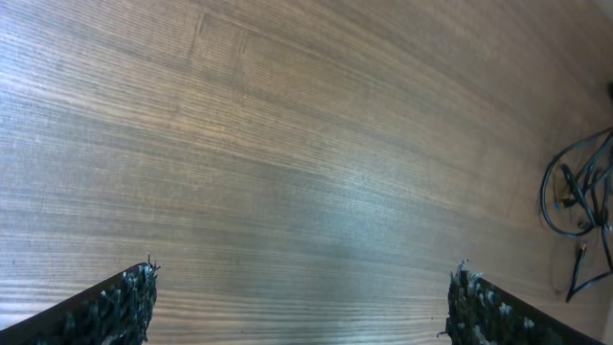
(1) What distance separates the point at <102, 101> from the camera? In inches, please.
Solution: 8.6
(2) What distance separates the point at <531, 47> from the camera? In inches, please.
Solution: 17.4
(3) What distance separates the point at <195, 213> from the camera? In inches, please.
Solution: 10.1
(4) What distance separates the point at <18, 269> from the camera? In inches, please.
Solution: 8.1
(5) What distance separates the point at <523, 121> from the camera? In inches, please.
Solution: 17.9
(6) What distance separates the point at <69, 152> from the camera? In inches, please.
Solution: 8.4
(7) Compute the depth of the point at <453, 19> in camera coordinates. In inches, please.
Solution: 14.4
